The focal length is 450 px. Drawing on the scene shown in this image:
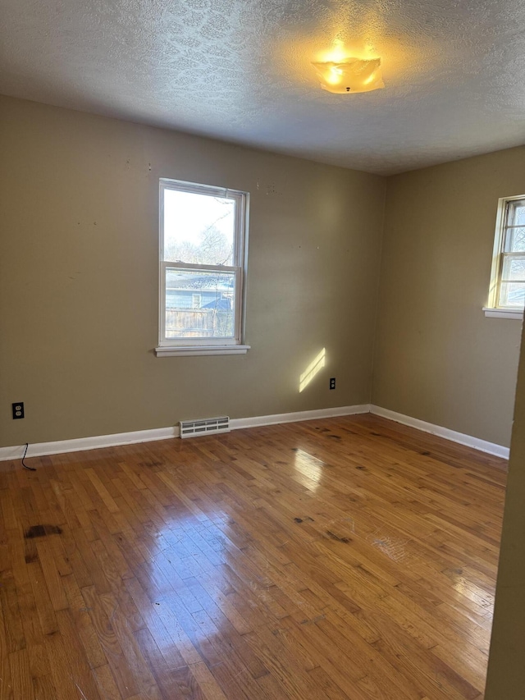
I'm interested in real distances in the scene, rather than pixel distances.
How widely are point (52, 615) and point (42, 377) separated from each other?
200 cm

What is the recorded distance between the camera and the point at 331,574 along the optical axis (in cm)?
212

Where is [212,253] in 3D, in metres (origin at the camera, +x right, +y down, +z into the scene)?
(-0.45, -0.87, 4.05)

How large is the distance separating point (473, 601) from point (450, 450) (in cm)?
217

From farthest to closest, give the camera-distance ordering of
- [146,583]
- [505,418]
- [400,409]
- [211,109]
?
[400,409] > [505,418] > [211,109] > [146,583]

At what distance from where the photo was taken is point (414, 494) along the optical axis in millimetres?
3062

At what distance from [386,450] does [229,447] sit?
4.51ft

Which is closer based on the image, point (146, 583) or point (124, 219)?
point (146, 583)

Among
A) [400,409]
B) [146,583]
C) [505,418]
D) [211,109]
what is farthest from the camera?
[400,409]

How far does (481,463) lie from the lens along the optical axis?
3.71 m

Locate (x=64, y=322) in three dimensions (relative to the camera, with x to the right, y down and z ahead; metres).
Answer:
(-1.51, -0.21, 3.44)

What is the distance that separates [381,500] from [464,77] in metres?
2.58

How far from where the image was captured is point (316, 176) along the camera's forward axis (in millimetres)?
4473

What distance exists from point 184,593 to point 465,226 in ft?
12.3

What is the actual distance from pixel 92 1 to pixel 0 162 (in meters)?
1.56

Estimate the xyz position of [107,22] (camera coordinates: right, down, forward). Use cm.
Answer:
(-74, -156, 215)

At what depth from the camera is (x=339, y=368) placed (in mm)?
4934

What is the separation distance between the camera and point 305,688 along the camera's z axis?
1489mm

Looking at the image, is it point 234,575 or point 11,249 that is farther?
point 11,249

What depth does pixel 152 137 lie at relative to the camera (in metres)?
3.62

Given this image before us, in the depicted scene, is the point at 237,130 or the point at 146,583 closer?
the point at 146,583

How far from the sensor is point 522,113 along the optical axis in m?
3.01

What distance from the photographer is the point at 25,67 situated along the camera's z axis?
2.64 metres
